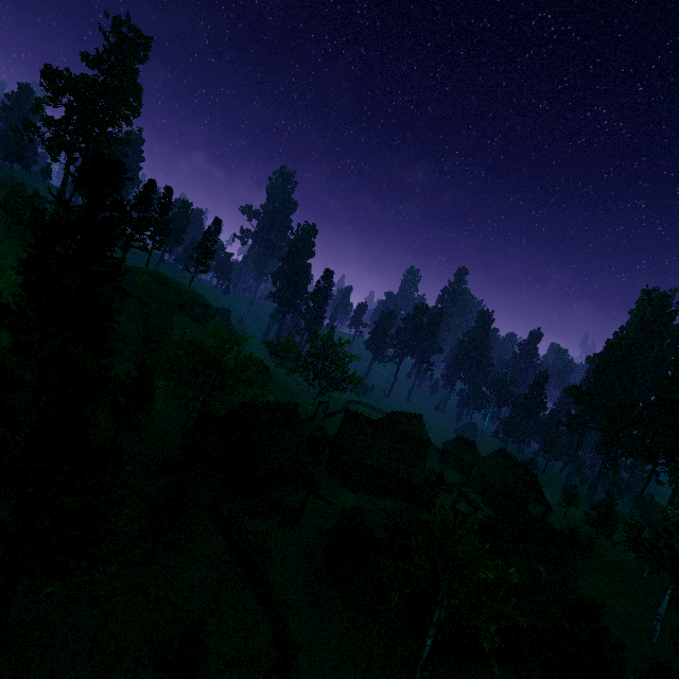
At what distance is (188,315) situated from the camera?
66.9 meters

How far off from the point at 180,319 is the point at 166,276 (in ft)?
33.1

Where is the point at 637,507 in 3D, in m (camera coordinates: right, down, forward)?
(59.93, 33.87, 68.38)

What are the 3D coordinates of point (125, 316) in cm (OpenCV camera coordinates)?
(-3219, -343, 5112)

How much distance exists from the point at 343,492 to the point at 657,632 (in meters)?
33.6

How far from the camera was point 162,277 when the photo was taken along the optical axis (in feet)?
211

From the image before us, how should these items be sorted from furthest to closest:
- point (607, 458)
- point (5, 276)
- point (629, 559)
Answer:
point (607, 458)
point (629, 559)
point (5, 276)

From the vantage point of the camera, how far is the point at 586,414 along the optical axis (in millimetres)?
76312

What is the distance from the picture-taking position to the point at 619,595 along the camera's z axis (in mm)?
40781

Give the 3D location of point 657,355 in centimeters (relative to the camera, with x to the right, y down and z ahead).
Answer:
(7359, 381, 7862)

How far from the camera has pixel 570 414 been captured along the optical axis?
75.6 metres

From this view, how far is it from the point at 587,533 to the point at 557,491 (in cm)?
1803

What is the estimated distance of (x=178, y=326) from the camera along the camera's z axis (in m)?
64.8

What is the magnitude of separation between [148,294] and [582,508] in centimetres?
9396

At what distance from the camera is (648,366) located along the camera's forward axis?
79.4 meters

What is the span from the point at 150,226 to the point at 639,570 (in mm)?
97058

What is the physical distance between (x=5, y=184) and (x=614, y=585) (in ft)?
434

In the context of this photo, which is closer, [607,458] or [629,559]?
[629,559]

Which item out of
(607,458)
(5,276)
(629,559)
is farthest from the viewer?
(607,458)

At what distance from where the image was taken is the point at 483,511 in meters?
51.9

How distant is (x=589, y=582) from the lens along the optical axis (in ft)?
134
